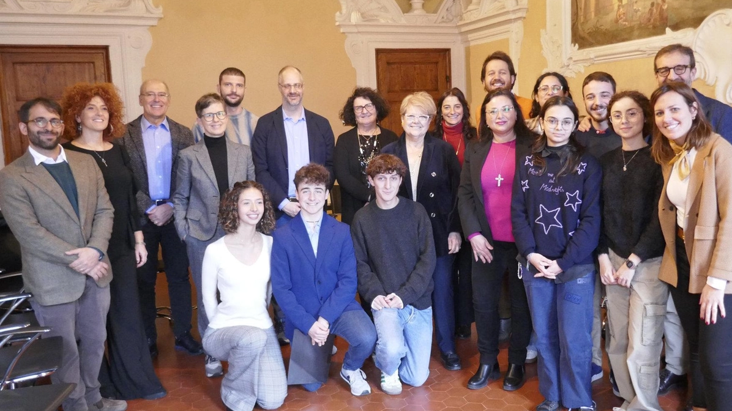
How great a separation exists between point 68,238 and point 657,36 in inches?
172

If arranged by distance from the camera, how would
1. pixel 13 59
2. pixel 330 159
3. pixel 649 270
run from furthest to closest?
1. pixel 13 59
2. pixel 330 159
3. pixel 649 270

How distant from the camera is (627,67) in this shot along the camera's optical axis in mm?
5041

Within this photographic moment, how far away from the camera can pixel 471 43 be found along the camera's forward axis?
7.32 metres

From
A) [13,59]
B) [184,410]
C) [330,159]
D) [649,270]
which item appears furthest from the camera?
[13,59]

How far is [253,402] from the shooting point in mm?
3075

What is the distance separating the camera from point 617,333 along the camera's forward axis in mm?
2781

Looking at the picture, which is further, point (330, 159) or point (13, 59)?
point (13, 59)

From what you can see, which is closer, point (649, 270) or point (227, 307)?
point (649, 270)

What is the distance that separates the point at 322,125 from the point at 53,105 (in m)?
1.66

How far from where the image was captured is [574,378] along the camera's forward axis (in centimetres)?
283

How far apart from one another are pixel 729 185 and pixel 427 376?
5.96ft

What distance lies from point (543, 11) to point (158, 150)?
13.4ft

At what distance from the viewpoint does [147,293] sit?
382 centimetres

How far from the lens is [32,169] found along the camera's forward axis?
2.68 metres

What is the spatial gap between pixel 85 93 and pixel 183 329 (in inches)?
64.8

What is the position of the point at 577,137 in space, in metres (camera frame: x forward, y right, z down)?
(3.27, 1.16, -0.37)

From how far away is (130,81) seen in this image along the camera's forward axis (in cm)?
628

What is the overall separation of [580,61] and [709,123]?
10.9ft

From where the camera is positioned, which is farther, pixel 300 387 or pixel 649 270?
pixel 300 387

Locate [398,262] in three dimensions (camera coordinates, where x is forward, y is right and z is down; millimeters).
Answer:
(3286, 176, 313)

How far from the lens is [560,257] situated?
280 centimetres

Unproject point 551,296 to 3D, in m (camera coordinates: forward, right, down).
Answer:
(2.87, 0.89, 0.44)
